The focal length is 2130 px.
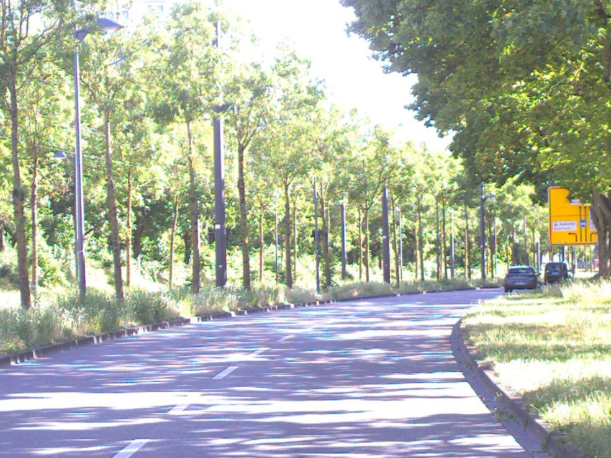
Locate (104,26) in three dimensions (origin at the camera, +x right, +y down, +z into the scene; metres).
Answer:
(-3.72, -3.72, 39.50)

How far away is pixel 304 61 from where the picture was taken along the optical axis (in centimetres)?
6738

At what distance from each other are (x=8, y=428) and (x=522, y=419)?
477cm

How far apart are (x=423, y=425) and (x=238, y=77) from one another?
38.8m

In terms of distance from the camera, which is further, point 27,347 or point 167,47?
point 167,47

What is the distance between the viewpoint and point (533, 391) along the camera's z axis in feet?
70.0

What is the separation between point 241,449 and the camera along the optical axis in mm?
16872

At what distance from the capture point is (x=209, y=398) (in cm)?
2267

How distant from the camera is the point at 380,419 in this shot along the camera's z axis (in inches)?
788

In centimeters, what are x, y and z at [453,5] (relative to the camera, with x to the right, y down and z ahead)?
(196, -293, 2821)

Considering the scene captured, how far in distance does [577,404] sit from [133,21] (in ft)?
82.3

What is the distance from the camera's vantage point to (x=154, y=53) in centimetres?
4809

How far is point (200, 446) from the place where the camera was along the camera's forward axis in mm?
16994

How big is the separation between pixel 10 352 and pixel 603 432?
611 inches

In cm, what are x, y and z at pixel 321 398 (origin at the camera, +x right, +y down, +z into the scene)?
(17, 181, 2280)

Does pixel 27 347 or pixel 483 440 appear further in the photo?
pixel 27 347

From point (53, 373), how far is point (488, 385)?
604 centimetres

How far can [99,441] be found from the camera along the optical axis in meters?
17.6

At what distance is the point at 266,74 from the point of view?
193 feet

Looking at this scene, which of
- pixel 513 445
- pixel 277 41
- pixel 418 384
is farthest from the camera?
pixel 277 41

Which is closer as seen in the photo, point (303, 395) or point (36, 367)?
point (303, 395)

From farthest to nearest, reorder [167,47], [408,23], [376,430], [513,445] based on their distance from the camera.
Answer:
1. [167,47]
2. [408,23]
3. [376,430]
4. [513,445]

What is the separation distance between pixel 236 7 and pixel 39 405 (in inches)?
1840
